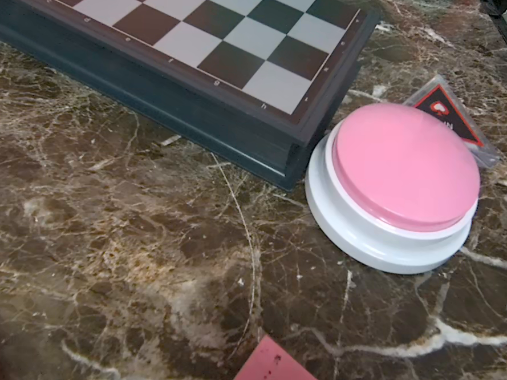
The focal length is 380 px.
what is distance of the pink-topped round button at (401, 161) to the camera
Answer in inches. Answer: Around 7.1 in.
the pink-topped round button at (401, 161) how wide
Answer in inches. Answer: About 2.7 in across.
